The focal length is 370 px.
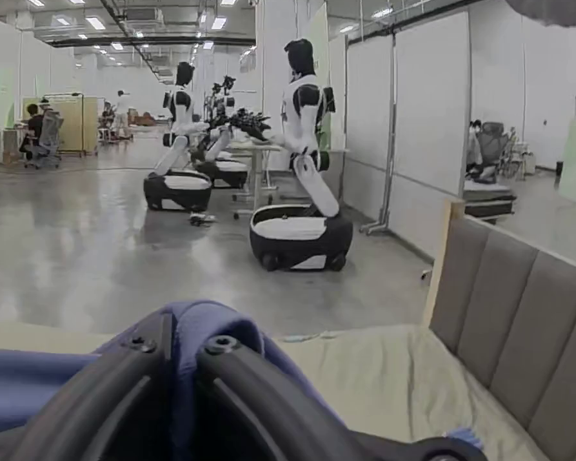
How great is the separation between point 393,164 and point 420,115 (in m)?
0.591

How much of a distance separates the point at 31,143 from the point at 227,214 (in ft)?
14.673

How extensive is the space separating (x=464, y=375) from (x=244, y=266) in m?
1.937

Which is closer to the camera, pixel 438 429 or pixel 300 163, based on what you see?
pixel 438 429

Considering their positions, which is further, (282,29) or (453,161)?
(282,29)

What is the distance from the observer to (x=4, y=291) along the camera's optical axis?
1.738 meters

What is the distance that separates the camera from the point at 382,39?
10.397 ft

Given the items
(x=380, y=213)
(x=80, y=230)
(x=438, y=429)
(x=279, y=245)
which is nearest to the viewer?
(x=438, y=429)

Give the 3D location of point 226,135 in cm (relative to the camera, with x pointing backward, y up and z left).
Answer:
(-483.5, 128.3, 81.3)

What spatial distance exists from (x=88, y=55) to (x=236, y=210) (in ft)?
18.954

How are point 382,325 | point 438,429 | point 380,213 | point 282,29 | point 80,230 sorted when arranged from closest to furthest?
1. point 438,429
2. point 382,325
3. point 80,230
4. point 380,213
5. point 282,29

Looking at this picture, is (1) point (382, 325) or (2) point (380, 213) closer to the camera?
(1) point (382, 325)

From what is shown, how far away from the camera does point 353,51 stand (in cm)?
375.3

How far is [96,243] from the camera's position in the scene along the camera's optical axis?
107.28 inches

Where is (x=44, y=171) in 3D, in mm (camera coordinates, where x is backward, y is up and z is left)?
(-5212, 920, 4096)

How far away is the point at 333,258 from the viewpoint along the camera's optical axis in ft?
8.459

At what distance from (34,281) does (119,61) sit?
6.690m

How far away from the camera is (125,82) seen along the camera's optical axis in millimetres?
6961

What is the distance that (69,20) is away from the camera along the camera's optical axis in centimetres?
617.8

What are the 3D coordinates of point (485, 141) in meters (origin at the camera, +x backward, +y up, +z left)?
(-4.900, 1.123, -2.948)

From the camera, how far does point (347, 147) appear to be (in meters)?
4.180

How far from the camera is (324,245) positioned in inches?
98.32

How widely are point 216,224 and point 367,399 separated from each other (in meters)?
2.864
